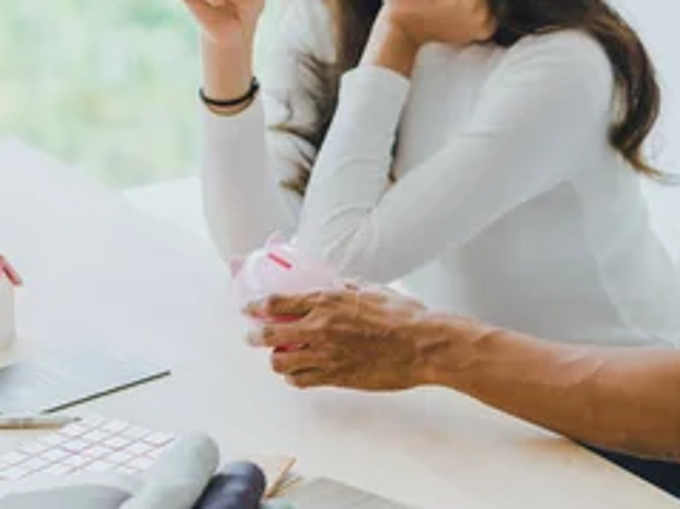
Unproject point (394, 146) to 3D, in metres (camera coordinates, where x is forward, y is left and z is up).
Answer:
(2.17, -0.06, 0.12)

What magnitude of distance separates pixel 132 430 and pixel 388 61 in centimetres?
69

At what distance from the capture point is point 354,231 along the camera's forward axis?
203 centimetres

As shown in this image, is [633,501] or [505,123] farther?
[505,123]

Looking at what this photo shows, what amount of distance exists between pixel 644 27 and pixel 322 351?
6.60ft

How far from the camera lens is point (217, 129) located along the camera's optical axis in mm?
2115

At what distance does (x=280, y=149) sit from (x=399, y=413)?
0.70 m

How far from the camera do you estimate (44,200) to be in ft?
7.34

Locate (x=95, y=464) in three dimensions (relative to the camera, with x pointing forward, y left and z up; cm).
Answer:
(153, 19, -16)

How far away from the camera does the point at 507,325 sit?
6.89 feet

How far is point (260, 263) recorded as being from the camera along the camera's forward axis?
1792 mm

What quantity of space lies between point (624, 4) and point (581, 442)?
6.74 ft

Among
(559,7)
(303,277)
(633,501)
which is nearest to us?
(633,501)

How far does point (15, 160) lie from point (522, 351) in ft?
3.06

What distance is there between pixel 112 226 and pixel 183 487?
84 cm

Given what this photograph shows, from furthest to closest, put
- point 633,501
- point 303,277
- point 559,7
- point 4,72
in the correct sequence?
1. point 4,72
2. point 559,7
3. point 303,277
4. point 633,501

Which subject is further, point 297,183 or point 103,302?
point 297,183

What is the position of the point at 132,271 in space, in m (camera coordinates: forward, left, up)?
(2.01, 0.21, -0.02)

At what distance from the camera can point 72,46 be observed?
13.2ft

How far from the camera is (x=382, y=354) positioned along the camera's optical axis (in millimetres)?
1661

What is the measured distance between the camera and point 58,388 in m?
1.70

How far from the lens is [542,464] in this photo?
1549 millimetres
